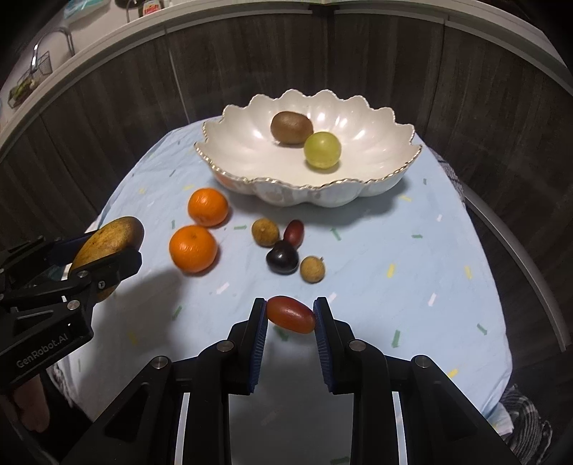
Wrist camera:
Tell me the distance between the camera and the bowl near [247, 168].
Around 28.0cm
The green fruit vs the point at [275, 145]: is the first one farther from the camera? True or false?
False
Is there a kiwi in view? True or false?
True
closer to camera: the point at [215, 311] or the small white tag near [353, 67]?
Not found
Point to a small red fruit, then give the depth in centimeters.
[291, 314], 10.6cm
